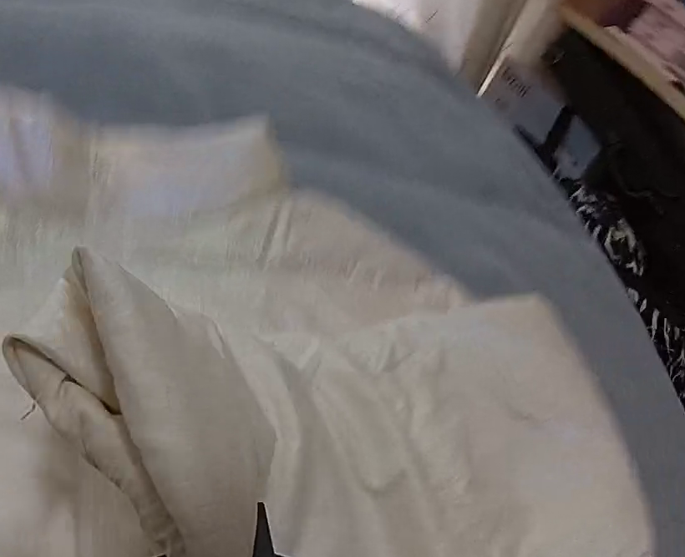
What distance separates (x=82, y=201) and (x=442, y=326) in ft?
0.706

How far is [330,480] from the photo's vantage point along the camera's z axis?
19.8 centimetres

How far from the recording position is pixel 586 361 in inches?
17.99

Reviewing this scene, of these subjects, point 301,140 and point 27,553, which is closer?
point 27,553

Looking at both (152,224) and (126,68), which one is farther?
(126,68)

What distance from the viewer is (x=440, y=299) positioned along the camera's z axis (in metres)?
0.373

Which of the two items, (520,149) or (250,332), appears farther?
(520,149)

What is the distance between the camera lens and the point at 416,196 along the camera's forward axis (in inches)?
19.89

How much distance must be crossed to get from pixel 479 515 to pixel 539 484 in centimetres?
3.6

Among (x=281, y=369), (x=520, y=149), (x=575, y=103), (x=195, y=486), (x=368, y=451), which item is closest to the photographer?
(x=195, y=486)

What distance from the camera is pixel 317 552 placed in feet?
0.588

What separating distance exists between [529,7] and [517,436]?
3.982 ft

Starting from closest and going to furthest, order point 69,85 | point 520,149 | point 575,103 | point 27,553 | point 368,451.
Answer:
point 27,553 < point 368,451 < point 69,85 < point 520,149 < point 575,103

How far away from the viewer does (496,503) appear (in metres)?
0.200

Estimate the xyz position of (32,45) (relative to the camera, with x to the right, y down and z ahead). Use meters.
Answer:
(-0.296, -0.265, 0.429)

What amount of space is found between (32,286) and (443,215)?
0.384 meters

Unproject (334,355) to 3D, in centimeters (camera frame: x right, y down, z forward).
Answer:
(-0.4, 4.0, 26.6)

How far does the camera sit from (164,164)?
31.0cm

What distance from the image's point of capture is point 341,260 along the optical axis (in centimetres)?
33.7

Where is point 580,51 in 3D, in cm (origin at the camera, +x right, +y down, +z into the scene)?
(55.4, -52.0, 98.1)

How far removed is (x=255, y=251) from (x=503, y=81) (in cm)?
119.5

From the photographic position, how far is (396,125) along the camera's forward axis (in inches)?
23.61

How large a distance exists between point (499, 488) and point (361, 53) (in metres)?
0.702
